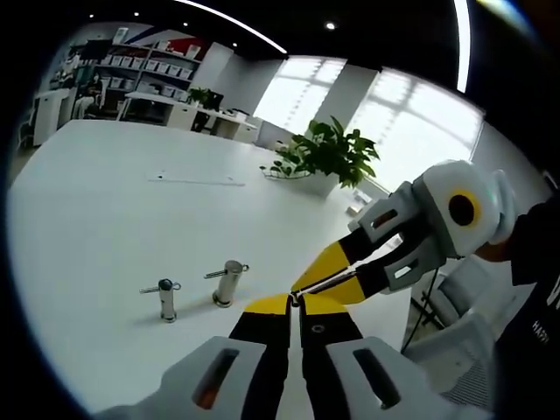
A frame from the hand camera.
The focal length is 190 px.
**From this vantage point, how far off is the spot at [237, 209]?**
16.1 inches

**What's the distance from my viewpoint to the spot at [349, 69]?**
96.6 inches

**Which of the two, the spot at [261, 220] or the spot at [184, 328], is further from the camera?**
The spot at [261, 220]

